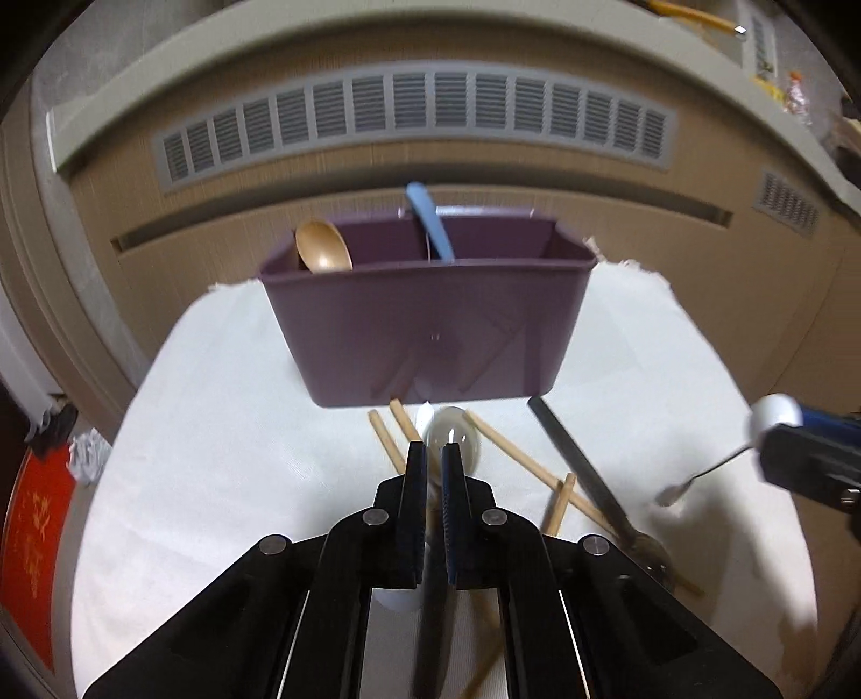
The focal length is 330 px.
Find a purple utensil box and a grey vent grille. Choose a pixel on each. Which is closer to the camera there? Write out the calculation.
Purple utensil box: pixel (410, 328), depth: about 17.2 cm
Grey vent grille: pixel (408, 98), depth: about 22.9 cm
Depths: 17.2 < 22.9
Closer: purple utensil box
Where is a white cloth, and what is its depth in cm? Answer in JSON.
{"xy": [225, 455], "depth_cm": 19.0}
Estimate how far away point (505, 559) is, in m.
0.064
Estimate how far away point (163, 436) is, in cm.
19.6
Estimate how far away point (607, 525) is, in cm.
15.3
